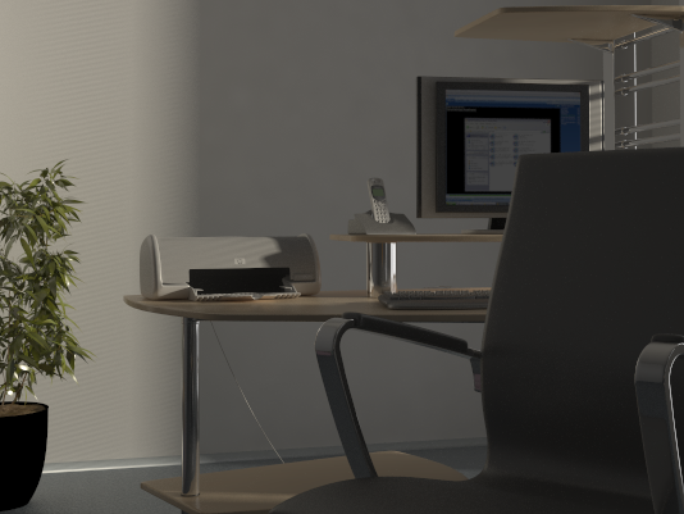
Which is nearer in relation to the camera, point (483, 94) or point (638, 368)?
point (638, 368)

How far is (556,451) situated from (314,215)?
109 inches

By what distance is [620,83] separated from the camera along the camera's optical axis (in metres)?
3.29

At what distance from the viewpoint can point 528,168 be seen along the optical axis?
1987mm

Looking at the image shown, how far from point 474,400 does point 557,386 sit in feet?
9.53

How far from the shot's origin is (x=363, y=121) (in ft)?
15.0

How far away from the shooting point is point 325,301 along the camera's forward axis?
276 centimetres

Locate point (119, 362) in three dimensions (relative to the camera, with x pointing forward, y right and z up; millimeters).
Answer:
(4404, -835, -393)

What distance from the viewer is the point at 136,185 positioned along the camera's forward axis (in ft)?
14.4

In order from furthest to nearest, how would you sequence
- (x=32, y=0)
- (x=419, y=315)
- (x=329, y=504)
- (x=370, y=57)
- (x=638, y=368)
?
(x=370, y=57)
(x=32, y=0)
(x=419, y=315)
(x=329, y=504)
(x=638, y=368)

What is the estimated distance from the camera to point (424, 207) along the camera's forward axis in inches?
118

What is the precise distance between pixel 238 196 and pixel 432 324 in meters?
0.94

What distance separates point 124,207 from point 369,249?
175 centimetres

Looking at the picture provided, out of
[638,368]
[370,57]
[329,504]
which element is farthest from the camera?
[370,57]

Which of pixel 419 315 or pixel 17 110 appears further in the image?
pixel 17 110

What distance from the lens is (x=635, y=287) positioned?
1.77m

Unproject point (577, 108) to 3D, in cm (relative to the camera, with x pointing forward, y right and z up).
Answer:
(302, 64, 40)

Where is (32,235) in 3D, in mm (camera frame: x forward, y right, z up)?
(3720, -983, 73)

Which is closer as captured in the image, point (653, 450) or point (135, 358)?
point (653, 450)

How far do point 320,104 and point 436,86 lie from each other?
161cm

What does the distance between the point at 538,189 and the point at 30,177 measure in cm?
280

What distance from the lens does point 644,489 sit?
1743mm

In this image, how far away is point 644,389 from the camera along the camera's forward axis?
1.34m
